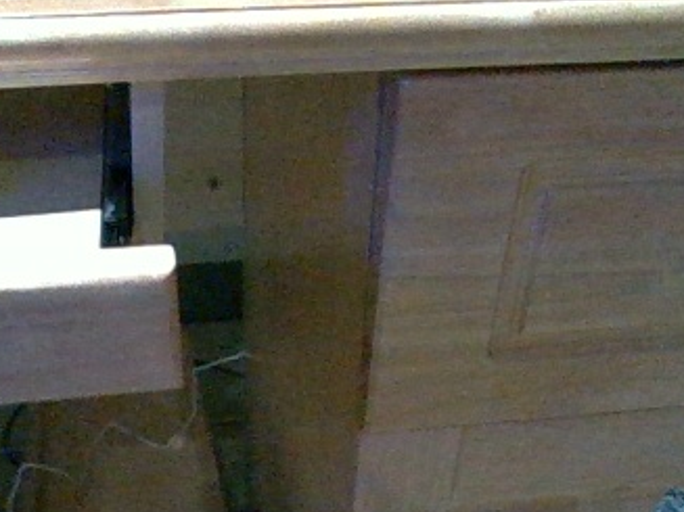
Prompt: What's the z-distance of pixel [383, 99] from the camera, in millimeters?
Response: 384 millimeters.

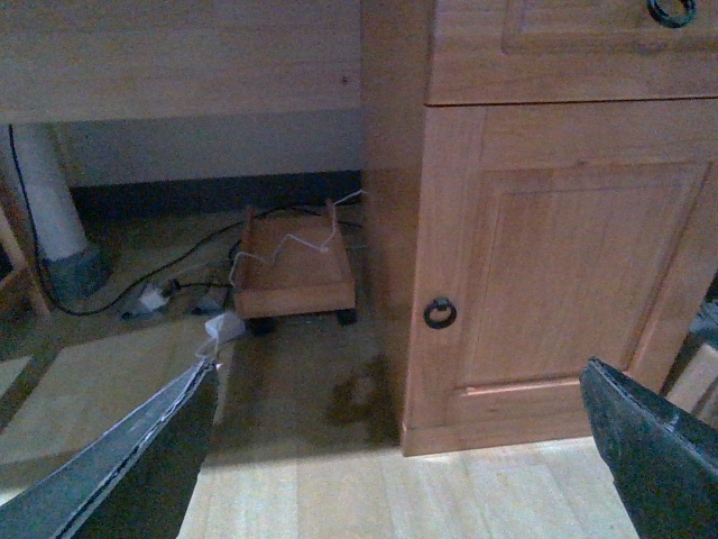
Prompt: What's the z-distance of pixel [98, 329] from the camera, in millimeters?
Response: 1051 millimeters.

